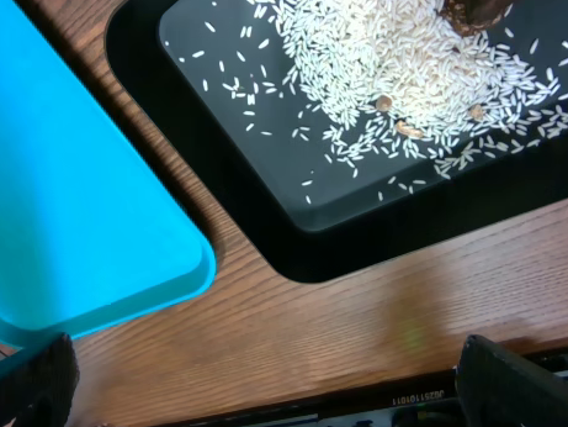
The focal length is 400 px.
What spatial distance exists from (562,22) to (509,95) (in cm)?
3.7

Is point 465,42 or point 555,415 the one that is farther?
point 465,42

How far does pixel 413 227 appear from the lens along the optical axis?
0.791 feet

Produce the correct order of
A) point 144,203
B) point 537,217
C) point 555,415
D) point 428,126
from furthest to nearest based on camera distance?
1. point 144,203
2. point 537,217
3. point 428,126
4. point 555,415

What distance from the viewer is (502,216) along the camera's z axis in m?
0.212

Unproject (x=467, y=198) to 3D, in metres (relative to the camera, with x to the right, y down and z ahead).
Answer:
(0.104, -0.009, 0.232)

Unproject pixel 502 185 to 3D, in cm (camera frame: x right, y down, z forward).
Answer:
(12.0, -1.5, 22.4)

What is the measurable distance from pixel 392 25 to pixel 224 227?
6.72 inches

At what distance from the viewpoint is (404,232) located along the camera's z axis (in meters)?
0.243

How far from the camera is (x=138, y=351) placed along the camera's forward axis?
40.7cm

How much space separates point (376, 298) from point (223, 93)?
0.192 m

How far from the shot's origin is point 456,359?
0.345 metres

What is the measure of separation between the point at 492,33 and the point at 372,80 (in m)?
0.058

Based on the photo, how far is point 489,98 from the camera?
21.2 centimetres

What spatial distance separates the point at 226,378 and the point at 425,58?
35.2 cm

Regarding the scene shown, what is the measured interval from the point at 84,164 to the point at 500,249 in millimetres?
290

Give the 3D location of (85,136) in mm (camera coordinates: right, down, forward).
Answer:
(-133, -52, 260)

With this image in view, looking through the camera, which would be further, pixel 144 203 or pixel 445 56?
pixel 144 203

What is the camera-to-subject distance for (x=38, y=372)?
0.256ft

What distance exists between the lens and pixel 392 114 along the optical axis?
0.224m

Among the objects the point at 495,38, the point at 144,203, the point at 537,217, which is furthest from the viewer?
the point at 144,203

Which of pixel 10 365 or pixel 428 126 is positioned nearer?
pixel 10 365

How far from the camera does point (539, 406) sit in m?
0.070
